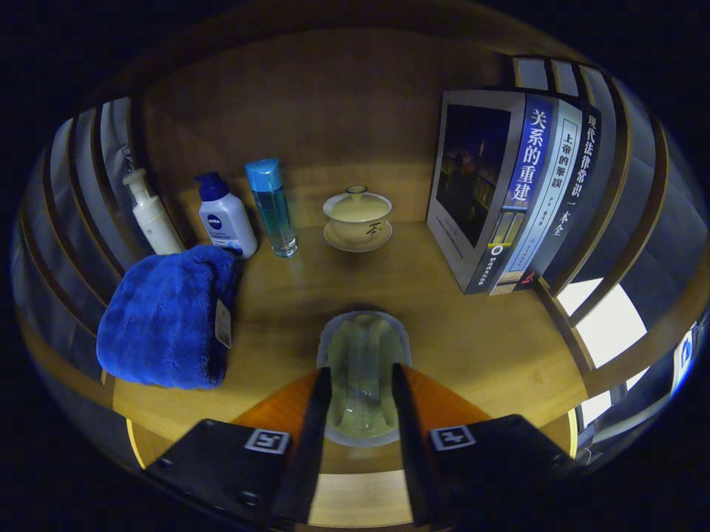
**How far is the folded blue towel at 166,318 from where the picture was taken in cm?**
15.9 cm

**Say whether the lidded tea bowl at 357,216 is located less than 40 cm from the camera that shot this. Yes or no?**
yes

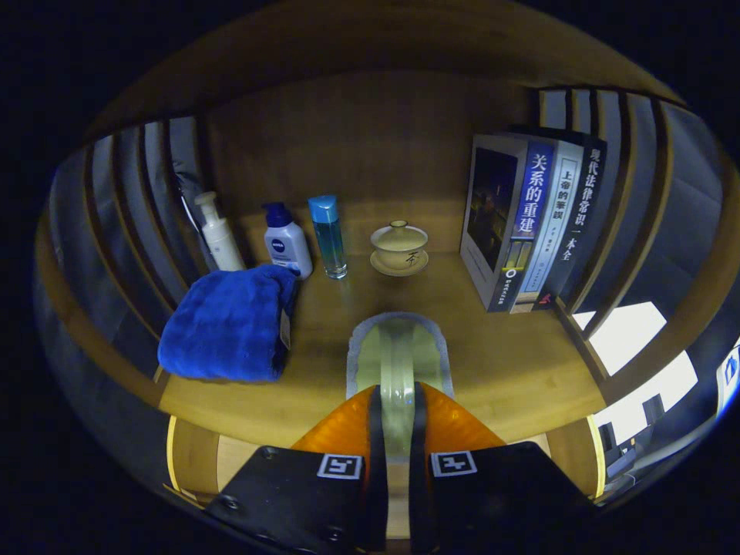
**How far is the wooden countertop at 514,370 from where the picture was taken in cm?**
22.2 cm

**Say whether the blue cap at 278,216 is located less than 60 cm from the camera that shot this. Yes or no?**
yes

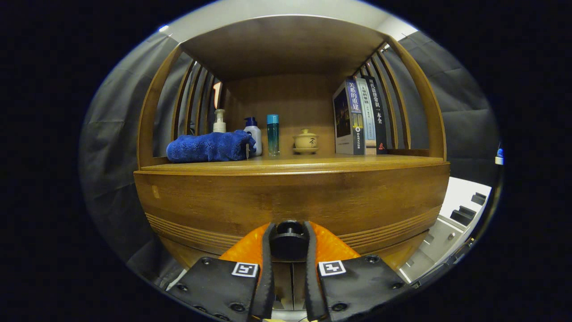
**How far is the books at 360,117 from where the picture was taken in cm?**
32.7 cm

**Say whether the spot at 269,113 is located less than 70 cm from the camera that shot this. Yes or no?**
yes

